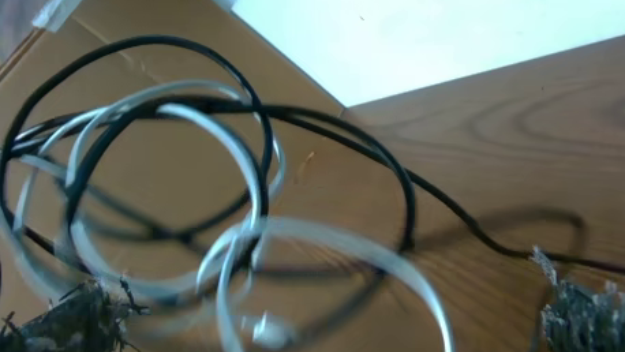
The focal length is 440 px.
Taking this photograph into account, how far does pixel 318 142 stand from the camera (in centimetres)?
105.3

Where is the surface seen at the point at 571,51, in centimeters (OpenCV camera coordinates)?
(29.5, -14.2, 49.0)

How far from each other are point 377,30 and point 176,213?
561mm

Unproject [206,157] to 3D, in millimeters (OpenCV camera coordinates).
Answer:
(-229, -41, 970)

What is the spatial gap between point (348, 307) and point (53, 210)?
0.649m

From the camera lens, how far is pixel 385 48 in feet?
2.407

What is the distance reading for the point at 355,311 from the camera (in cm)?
52.3

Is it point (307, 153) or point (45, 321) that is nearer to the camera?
point (45, 321)

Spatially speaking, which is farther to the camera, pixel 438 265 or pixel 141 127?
pixel 141 127

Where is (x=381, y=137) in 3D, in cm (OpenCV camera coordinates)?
(12.2, -6.9, 78.0)

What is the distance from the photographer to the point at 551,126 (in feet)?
1.452

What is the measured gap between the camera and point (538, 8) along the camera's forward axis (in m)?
0.473

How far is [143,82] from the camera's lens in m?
0.923

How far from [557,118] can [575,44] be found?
0.108 m

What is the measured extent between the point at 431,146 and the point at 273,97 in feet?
1.616

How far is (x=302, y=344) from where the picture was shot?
1.883ft

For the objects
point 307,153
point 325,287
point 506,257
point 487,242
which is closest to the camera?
point 506,257

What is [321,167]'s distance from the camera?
0.940 m

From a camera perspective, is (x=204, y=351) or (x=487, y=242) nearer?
(x=487, y=242)

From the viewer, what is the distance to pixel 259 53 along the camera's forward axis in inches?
39.31

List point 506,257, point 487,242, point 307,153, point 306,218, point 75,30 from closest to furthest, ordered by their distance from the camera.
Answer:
point 506,257 → point 487,242 → point 306,218 → point 75,30 → point 307,153

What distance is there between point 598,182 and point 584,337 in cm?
33.3

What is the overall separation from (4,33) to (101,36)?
16.8 cm
